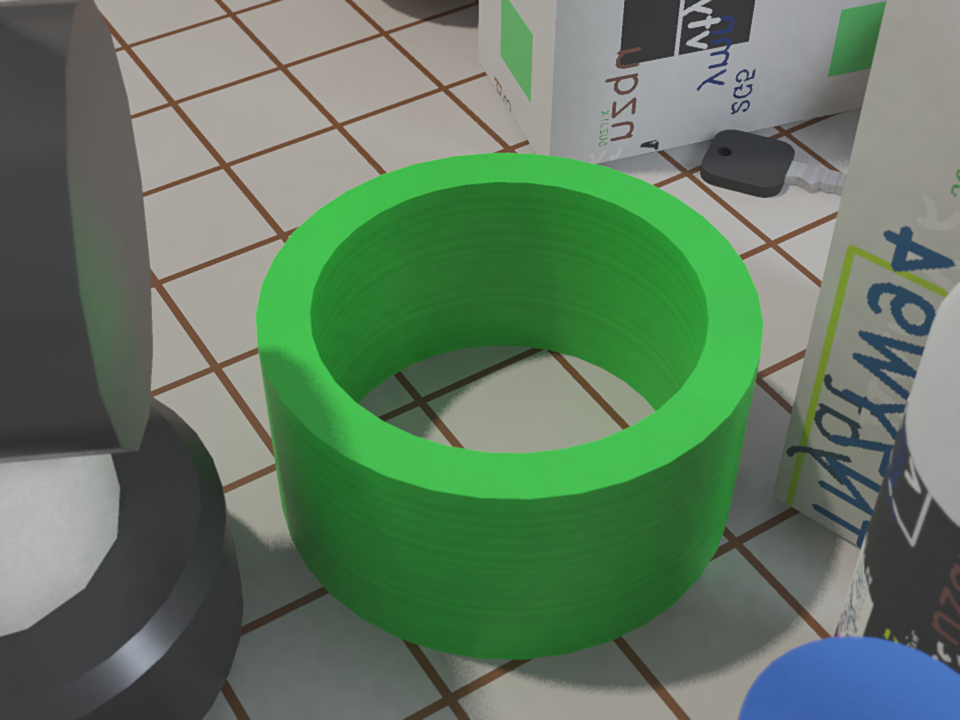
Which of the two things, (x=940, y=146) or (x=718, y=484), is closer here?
(x=940, y=146)

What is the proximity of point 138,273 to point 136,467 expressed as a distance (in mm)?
48

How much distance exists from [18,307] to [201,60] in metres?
0.256

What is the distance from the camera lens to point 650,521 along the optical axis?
0.252 metres

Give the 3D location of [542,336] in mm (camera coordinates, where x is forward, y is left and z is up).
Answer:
(328, -14, 5)

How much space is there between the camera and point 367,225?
11.38 inches

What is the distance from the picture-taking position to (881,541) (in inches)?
8.00

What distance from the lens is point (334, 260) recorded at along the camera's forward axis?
0.928ft

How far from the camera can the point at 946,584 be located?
0.188 m

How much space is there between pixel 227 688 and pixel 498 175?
11.8cm

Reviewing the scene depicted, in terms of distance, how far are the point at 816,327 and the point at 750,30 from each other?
130 millimetres

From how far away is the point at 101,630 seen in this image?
233mm

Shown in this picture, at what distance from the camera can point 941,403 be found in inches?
7.01

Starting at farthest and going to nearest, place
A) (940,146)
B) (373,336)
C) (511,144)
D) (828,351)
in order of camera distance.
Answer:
(511,144), (373,336), (828,351), (940,146)

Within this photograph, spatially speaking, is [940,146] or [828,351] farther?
[828,351]

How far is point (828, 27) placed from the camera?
1.228 ft

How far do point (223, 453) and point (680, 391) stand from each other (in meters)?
0.107

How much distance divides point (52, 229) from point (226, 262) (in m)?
0.179

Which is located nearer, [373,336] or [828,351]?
[828,351]

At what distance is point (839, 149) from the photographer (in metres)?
0.386

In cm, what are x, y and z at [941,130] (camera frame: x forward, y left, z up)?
(22.2, -7.2, 3.6)

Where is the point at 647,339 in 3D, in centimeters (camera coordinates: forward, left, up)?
(30.8, -3.6, 0.4)

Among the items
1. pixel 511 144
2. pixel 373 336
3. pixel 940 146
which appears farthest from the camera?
pixel 511 144
